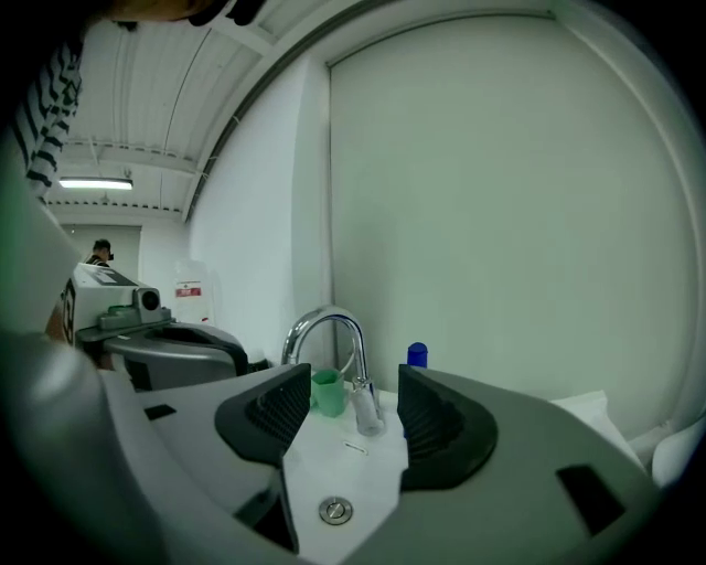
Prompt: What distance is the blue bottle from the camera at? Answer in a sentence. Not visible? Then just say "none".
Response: In this image, the depth of the blue bottle is roughly 8.9 inches.

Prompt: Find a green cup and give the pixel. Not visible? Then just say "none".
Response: [325, 392]

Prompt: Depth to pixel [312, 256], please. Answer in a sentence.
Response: From where the picture was taken, pixel [312, 256] is about 21.2 inches away.

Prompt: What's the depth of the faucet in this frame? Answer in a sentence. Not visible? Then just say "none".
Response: From where the picture was taken, the faucet is about 10.9 inches away.

